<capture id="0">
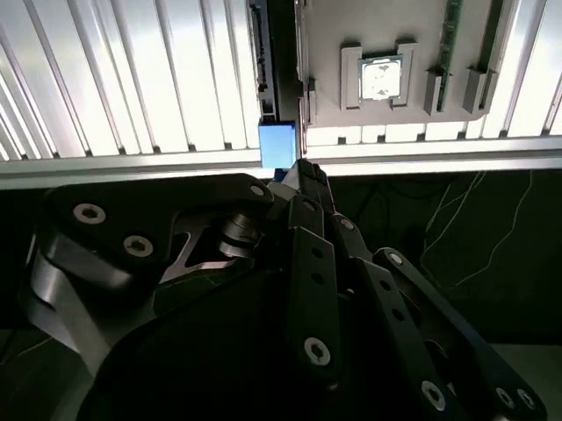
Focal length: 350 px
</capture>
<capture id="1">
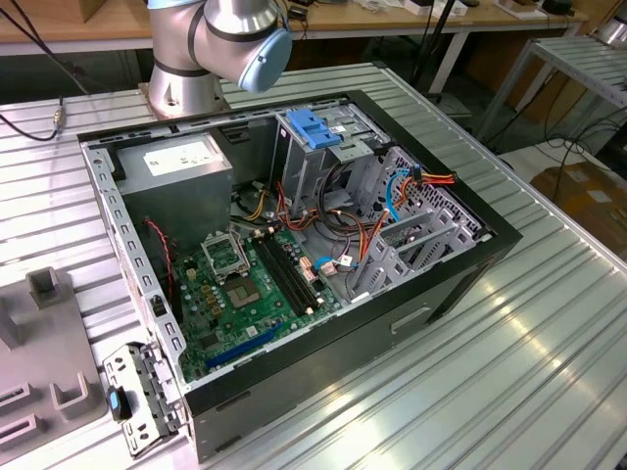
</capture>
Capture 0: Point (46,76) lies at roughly 0.341 m from the camera.
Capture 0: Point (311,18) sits 0.293 m from the camera.
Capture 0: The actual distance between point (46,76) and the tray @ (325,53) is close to 0.274 m.
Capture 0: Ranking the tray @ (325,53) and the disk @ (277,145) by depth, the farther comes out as the tray.
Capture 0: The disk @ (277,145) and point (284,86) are 0.032 m apart.
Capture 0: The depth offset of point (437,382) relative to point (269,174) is -0.313 m.
